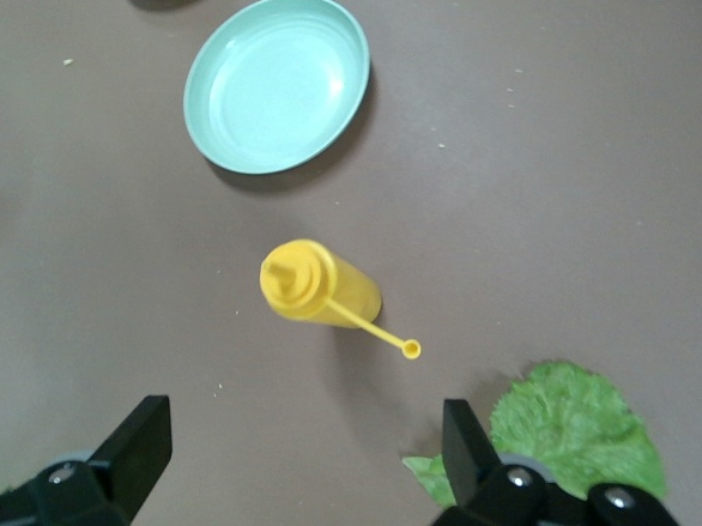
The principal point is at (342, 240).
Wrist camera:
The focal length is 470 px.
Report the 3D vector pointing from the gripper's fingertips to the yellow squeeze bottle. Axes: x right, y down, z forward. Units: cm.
[-0.8, -3.4, 9.5]
